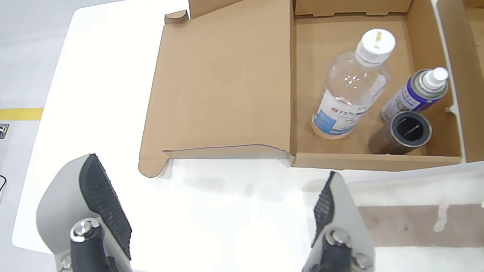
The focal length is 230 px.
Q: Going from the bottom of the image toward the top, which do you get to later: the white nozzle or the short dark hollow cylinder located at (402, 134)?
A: The white nozzle.
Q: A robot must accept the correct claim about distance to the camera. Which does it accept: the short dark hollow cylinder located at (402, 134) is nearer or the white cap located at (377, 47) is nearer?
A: The white cap is nearer.
